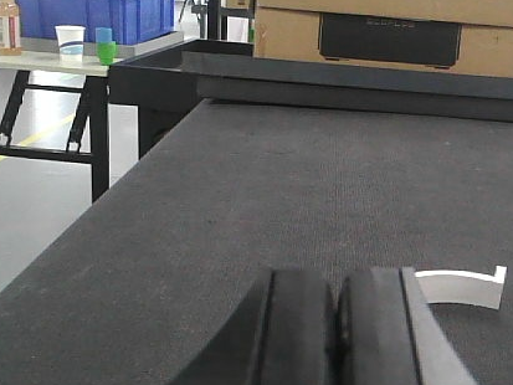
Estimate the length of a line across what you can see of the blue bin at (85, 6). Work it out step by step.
True span ≈ 43.0 cm
Edge pixels: (15, 2), (172, 13)
Span in pixels = √((172 − 15)² + (13 − 2)²) = 157 px
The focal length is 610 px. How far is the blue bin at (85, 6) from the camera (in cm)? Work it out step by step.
Depth = focal length × true span ÷ span in pixels = 610 × 43.0 ÷ 157 = 167.1 cm
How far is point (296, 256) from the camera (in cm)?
51.7
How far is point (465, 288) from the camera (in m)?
0.462
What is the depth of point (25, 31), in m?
1.529
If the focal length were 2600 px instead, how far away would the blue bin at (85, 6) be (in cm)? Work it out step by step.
Depth = focal length × true span ÷ span in pixels = 2600 × 43.0 ÷ 157 = 712.1 cm
